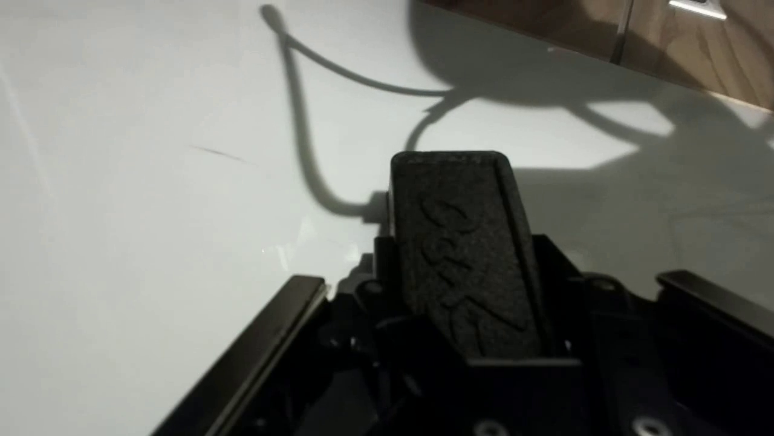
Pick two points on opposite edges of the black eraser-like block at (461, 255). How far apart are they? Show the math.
Physical size ~ 4.5 cm
Opposite edges: (400, 267), (531, 243)
Apparent size = sqrt((531 - 400)**2 + (267 - 243)**2) = 133 px
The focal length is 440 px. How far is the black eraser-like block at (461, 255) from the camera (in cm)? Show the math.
Depth = focal length * physical size / apparent size = 440 * 4.5 / 133 = 14.9 cm
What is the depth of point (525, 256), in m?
0.142
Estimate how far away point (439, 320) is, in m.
0.131
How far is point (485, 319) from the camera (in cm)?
13.1
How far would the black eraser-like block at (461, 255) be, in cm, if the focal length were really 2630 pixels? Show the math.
Depth = focal length * physical size / apparent size = 2630 * 4.5 / 133 = 89.0 cm
